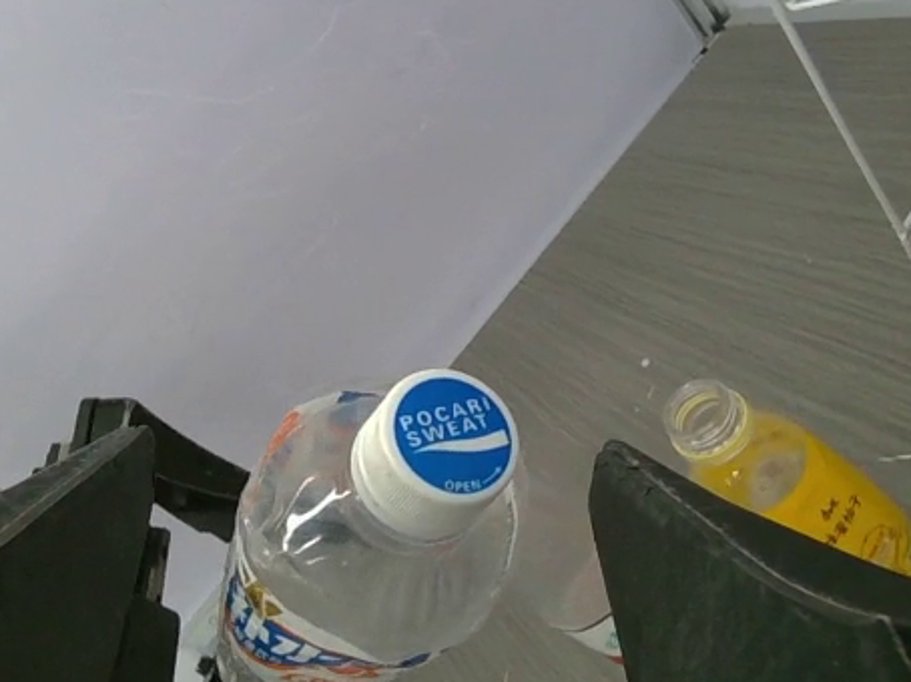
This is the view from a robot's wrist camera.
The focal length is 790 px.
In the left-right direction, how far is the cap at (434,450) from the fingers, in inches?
right: 0.5 in
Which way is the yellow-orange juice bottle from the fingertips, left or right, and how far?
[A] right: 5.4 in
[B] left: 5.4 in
[A] right: 5.4 in
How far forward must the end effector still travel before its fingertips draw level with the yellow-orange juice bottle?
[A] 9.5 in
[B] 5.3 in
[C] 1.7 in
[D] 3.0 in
[D] 3.0 in
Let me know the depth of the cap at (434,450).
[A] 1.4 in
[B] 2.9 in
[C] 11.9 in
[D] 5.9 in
[D] 5.9 in
